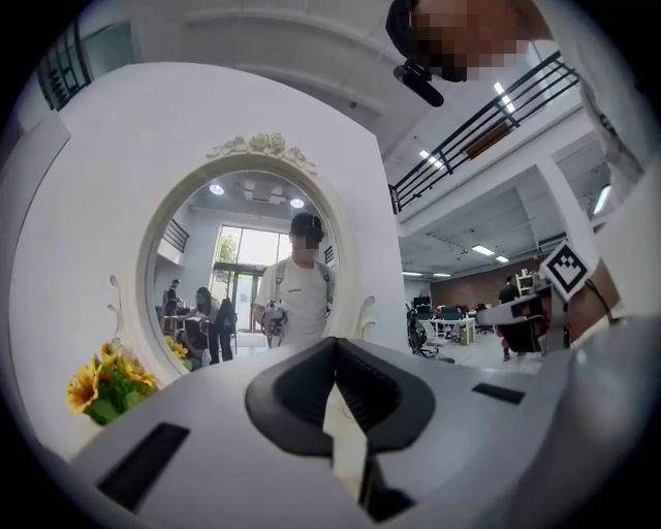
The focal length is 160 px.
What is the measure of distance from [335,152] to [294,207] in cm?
30.6

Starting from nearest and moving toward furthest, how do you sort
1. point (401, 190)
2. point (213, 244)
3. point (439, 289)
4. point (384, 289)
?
1. point (213, 244)
2. point (384, 289)
3. point (401, 190)
4. point (439, 289)

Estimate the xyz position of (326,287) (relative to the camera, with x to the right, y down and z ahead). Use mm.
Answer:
(-12, 60, 376)

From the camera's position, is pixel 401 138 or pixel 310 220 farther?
pixel 401 138

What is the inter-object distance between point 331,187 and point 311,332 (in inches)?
14.82

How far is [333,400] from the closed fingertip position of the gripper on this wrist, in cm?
30.1

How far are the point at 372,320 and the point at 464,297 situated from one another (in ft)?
20.543

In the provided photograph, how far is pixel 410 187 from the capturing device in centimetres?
301.4

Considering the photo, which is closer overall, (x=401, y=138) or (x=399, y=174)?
(x=401, y=138)

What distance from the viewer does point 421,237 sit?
2920 millimetres

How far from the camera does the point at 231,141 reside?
313 millimetres

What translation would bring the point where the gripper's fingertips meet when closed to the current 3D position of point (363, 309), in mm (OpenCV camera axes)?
(65, 55, 243)

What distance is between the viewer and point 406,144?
12.664ft

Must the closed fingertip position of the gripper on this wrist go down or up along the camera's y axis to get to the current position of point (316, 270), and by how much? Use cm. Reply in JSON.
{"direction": "up", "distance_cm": 3.6}

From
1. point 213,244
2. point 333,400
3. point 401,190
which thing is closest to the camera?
point 333,400

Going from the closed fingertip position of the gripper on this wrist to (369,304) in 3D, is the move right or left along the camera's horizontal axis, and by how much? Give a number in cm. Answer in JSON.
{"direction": "right", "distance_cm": 8.3}

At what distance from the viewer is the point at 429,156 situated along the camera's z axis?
2.367m

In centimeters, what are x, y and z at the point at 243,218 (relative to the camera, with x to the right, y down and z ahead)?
(-22.5, -11.4, 35.8)

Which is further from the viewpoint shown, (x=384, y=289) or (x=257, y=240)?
(x=384, y=289)

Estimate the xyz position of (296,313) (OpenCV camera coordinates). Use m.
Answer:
(-0.080, 0.116, 0.344)

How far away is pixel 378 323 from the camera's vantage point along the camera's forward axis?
41.4 centimetres

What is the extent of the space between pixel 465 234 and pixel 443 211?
1.607 metres

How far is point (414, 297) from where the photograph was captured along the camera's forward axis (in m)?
5.074

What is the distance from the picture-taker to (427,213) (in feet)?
7.574

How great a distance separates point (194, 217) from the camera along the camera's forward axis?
1.004 ft

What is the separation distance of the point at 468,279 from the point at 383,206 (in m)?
6.271

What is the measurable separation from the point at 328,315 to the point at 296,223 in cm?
24.6
